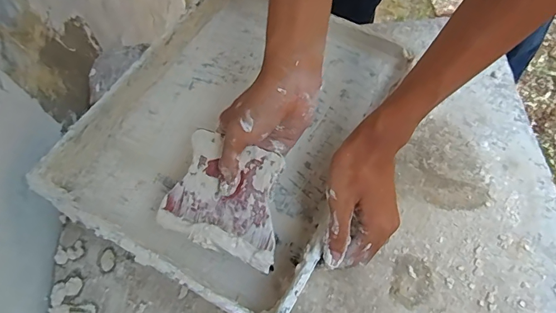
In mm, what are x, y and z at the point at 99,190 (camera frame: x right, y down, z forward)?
(-199, 38, 452)

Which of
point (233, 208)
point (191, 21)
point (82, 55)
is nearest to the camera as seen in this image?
point (233, 208)

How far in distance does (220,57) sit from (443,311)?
0.379 m

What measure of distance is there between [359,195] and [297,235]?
10.9 centimetres

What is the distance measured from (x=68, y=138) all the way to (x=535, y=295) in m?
0.492

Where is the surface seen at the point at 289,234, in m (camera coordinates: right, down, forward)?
(0.012, 0.081, 0.425)

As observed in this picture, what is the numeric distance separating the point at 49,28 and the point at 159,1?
1.492 feet

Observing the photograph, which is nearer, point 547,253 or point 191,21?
point 547,253

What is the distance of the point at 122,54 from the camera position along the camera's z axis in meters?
0.555

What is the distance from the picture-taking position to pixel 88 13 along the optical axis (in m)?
0.589

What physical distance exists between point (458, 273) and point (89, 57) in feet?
1.801

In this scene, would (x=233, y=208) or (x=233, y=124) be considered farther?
(x=233, y=208)

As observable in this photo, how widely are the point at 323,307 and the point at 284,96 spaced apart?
0.716 ft

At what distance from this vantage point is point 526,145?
461 mm

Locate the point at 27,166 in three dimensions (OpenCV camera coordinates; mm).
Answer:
(-267, 10, 433)

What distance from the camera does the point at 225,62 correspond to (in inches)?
19.96

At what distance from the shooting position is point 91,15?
0.596m

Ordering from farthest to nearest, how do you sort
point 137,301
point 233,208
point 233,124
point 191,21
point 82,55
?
point 82,55 > point 191,21 > point 137,301 > point 233,208 > point 233,124

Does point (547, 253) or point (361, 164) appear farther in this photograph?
point (547, 253)

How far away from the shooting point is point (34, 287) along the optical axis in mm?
423

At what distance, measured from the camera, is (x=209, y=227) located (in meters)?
0.378

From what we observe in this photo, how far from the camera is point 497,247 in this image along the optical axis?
41.9 centimetres

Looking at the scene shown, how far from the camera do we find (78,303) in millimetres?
419
